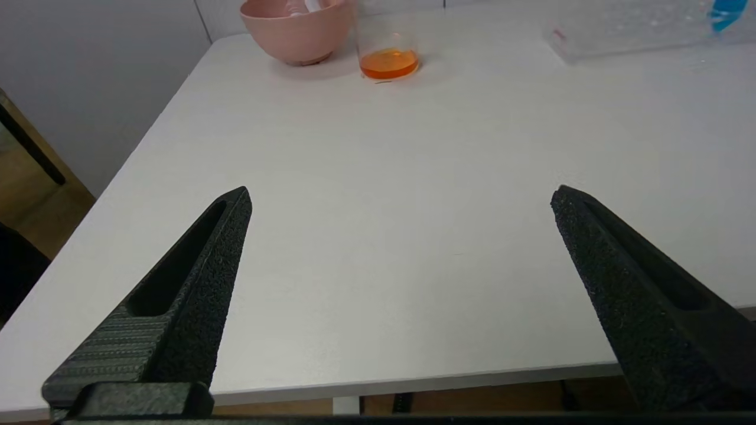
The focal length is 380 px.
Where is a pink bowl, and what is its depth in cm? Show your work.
Position in the image: (300, 39)
Edges: (249, 32), (348, 32)
Apparent size = 348 − 249 = 99 px
Actual size ≈ 12.4 cm
Distance = focal length × actual size ÷ apparent size = 380 × 12.4 ÷ 99 = 47.6 cm
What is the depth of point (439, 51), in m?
0.490
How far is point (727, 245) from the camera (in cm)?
24.5
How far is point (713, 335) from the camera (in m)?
0.067
